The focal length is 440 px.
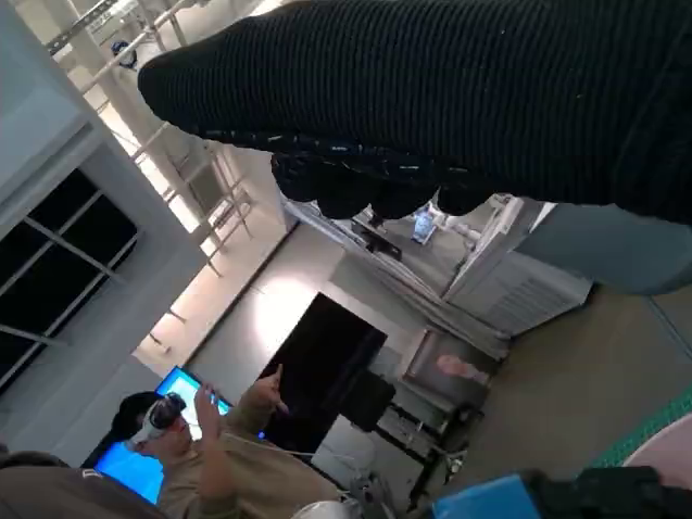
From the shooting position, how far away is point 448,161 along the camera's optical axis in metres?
0.073

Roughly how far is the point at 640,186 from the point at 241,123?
6.9 centimetres

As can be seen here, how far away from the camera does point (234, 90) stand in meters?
0.083

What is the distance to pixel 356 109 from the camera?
0.074 m

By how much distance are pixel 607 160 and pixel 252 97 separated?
0.061m

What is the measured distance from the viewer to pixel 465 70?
67 mm

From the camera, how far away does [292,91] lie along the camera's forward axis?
0.256 ft

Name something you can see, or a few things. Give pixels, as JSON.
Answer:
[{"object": "seated person", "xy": [203, 455]}]

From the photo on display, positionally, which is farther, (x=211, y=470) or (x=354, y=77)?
(x=211, y=470)

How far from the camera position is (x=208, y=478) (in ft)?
3.264

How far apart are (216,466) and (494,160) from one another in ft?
3.634

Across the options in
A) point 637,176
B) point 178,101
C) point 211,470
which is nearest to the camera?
point 637,176

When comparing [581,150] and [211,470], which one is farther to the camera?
[211,470]

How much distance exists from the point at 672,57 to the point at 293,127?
0.057 meters

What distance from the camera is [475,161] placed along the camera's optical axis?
7.1 centimetres

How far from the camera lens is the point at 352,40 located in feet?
0.237

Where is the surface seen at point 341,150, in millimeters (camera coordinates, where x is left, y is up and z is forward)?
(1, 20, 81)

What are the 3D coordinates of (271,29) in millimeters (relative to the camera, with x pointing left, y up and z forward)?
(14, 42, 80)
